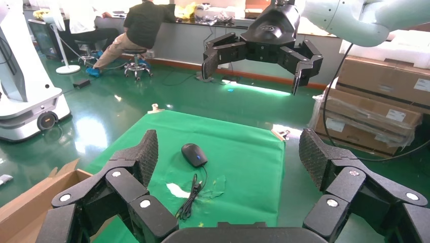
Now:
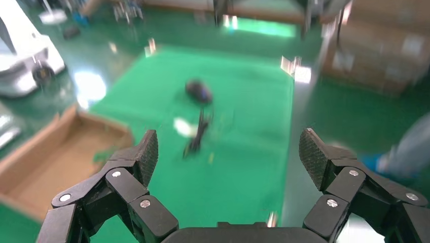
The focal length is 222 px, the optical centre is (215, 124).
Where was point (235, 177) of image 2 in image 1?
out of view
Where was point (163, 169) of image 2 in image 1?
hidden
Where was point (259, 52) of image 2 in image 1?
[254, 116]
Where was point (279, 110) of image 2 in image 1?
[269, 173]
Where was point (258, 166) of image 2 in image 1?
hidden
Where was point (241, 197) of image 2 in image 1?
out of view
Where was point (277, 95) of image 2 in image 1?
[268, 159]
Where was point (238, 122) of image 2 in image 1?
[229, 184]
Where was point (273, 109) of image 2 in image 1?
[263, 173]
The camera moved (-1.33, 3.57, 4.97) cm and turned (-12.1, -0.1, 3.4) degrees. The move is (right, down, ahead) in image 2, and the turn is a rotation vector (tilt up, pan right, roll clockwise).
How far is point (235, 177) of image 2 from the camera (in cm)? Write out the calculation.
Same point in image 1: out of view, so can't triangulate
Estimated depth ≈ 46.3 cm
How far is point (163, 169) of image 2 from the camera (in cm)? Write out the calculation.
Same point in image 1: hidden, so can't triangulate
Estimated depth ≈ 47.7 cm
